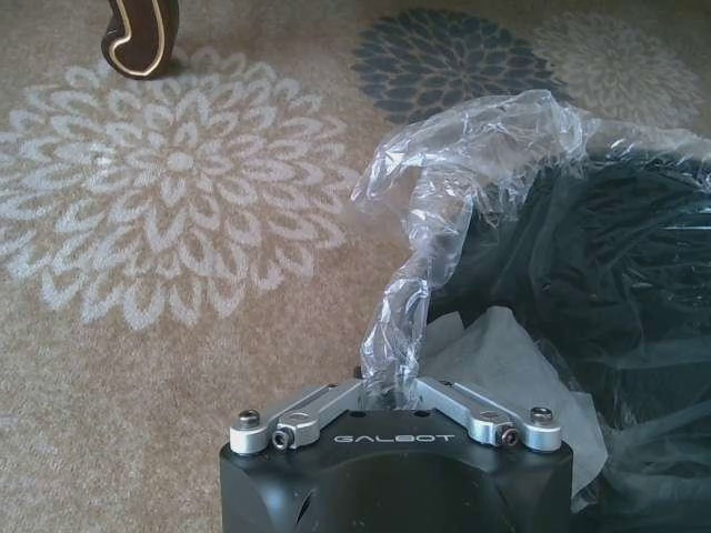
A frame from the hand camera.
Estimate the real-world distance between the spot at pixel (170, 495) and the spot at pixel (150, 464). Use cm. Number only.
3.3

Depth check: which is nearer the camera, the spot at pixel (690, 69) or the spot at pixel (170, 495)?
spot at pixel (170, 495)

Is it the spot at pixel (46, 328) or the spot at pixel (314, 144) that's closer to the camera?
spot at pixel (46, 328)

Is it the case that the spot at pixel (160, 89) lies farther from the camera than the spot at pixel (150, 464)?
Yes

